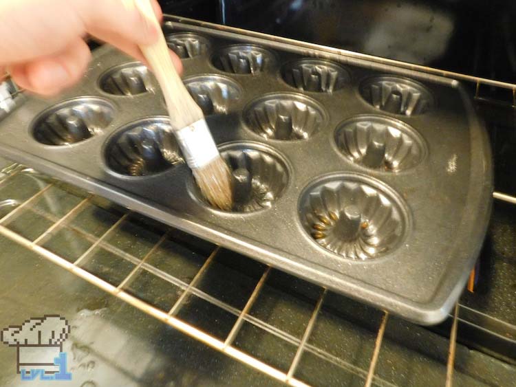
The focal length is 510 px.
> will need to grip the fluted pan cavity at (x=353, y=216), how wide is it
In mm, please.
approximately 69 millimeters
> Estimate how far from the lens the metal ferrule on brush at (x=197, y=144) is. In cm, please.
approximately 30.2 centimeters
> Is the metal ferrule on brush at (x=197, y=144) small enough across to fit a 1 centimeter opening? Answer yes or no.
no
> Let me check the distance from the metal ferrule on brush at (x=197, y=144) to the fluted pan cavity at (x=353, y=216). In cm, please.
approximately 10.4 centimeters
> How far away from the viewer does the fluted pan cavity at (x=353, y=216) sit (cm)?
approximately 31.1 centimeters
